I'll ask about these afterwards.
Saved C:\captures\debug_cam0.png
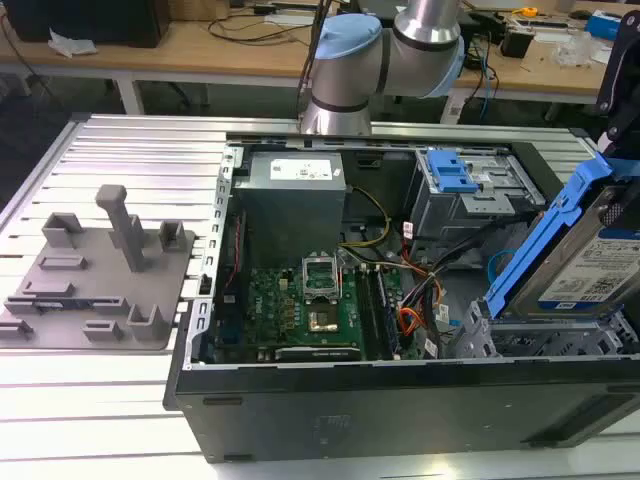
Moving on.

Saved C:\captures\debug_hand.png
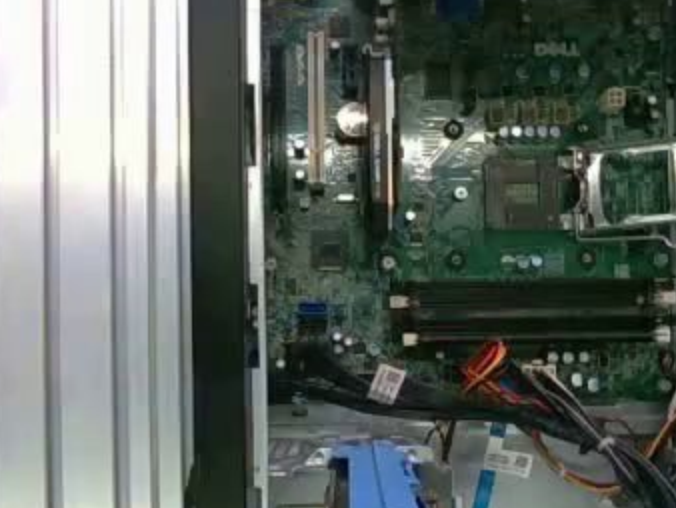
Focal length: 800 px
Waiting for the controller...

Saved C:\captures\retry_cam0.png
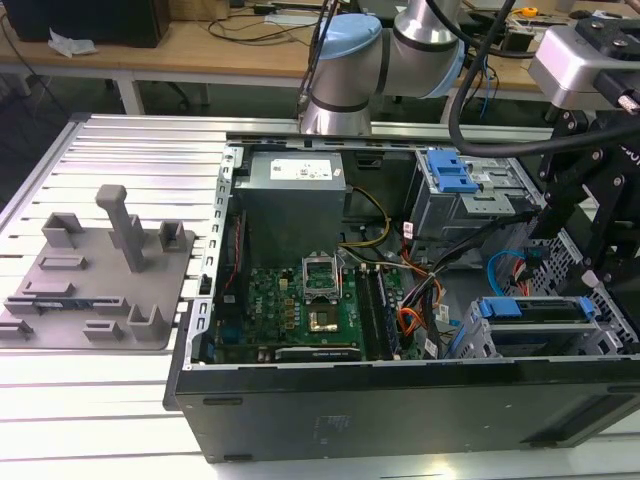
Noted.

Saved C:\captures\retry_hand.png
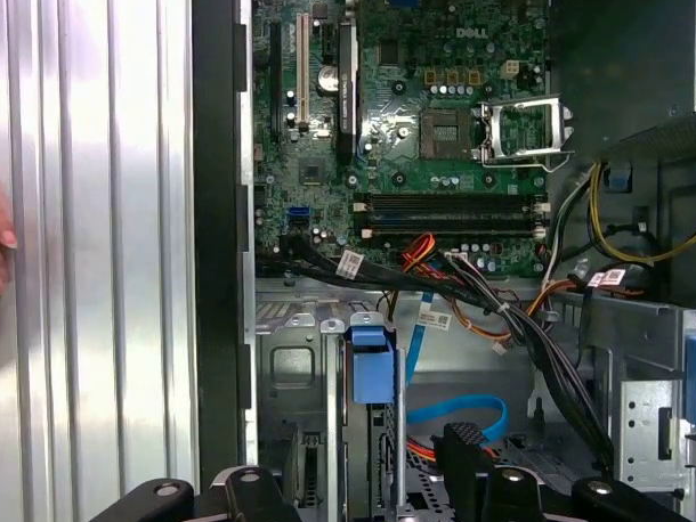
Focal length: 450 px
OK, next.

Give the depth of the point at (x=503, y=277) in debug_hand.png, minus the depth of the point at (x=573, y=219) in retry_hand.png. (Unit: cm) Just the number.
6.3
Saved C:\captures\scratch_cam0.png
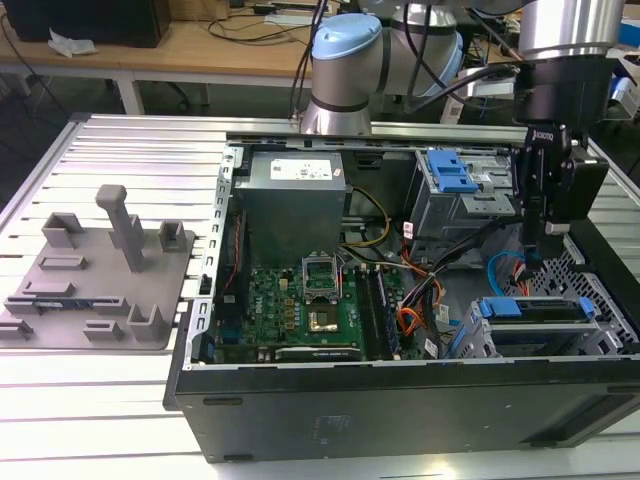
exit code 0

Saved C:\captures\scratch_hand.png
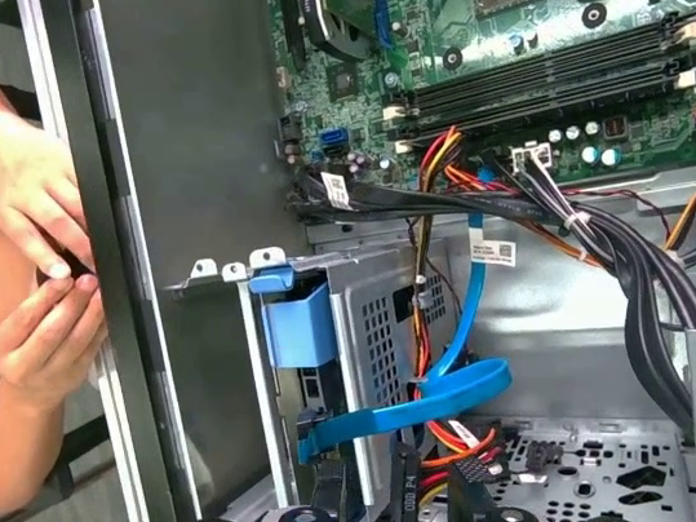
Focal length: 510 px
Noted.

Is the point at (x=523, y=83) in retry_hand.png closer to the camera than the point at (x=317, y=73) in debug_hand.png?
yes
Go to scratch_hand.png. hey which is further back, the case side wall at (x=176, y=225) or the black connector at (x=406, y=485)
case side wall
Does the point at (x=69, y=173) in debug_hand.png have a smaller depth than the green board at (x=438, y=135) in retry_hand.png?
no
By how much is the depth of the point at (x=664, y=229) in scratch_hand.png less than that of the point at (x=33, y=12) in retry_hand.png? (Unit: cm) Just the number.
10.4
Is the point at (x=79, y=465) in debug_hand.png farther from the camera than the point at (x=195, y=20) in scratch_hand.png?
yes
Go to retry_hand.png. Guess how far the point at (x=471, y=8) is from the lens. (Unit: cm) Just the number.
37.4
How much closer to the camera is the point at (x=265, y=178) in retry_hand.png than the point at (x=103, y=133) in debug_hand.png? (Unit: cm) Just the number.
11.7
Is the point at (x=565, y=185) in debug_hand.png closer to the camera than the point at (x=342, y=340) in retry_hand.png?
no
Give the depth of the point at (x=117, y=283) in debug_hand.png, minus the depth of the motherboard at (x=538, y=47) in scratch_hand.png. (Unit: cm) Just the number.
19.5
